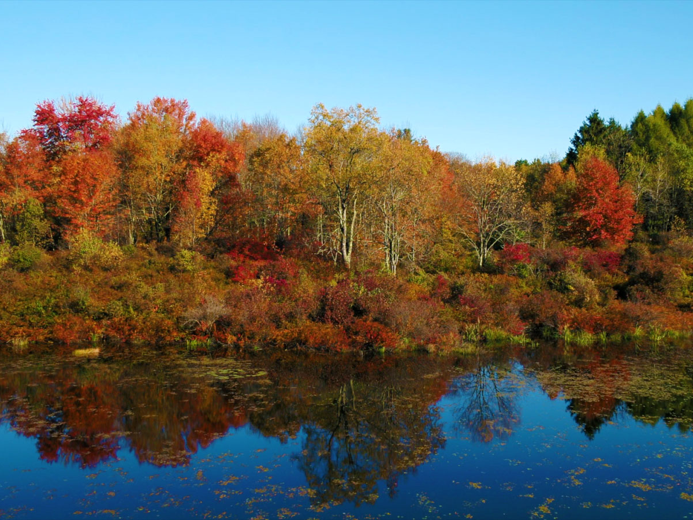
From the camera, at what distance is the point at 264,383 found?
733 inches

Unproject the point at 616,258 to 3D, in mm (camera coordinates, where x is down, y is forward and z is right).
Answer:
(-85, 31615, 15840)

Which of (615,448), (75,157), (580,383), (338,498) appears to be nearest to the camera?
(338,498)

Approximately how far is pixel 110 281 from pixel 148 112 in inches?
708

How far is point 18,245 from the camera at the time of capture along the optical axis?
3583cm

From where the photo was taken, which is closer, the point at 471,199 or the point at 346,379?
the point at 346,379

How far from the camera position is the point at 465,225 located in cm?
3799

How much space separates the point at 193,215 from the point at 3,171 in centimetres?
1510

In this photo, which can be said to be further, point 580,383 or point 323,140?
point 323,140

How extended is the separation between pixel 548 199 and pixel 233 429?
37131 mm

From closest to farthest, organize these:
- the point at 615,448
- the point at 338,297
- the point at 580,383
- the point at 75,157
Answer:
the point at 615,448, the point at 580,383, the point at 338,297, the point at 75,157

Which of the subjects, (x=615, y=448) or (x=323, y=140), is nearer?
(x=615, y=448)

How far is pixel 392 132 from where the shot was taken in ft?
138

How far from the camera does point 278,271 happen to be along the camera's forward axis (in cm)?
2874

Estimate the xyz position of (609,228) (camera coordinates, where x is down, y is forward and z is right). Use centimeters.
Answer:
(-209, 3584, 1748)

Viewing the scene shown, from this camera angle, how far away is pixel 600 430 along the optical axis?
13.7m

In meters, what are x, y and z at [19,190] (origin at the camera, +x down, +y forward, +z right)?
(-4.61, 38.87, -21.51)

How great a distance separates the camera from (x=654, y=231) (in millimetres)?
41159

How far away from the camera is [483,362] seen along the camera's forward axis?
849 inches

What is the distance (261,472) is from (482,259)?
25.5m

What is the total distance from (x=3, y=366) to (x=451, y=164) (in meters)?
49.4

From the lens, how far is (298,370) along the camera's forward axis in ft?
68.0

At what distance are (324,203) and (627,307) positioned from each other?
17339 mm
